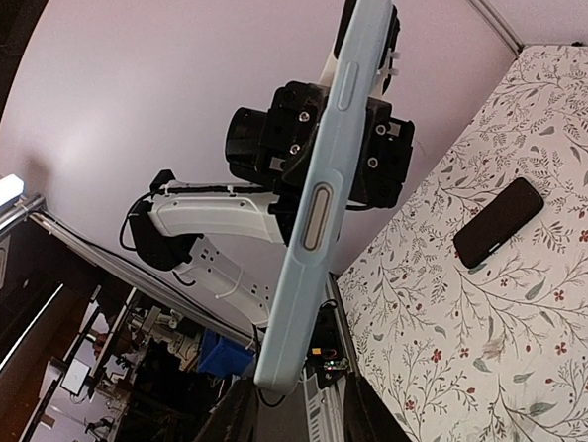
[INFO] lens-to-spot at <92, 3> distance (centimetres): 53
[INFO] camera depth of the spot at <146, 36> (centimetres): 58
[INFO] direct distance the spot at <92, 280>–the spot at <577, 98> (centimetres): 121
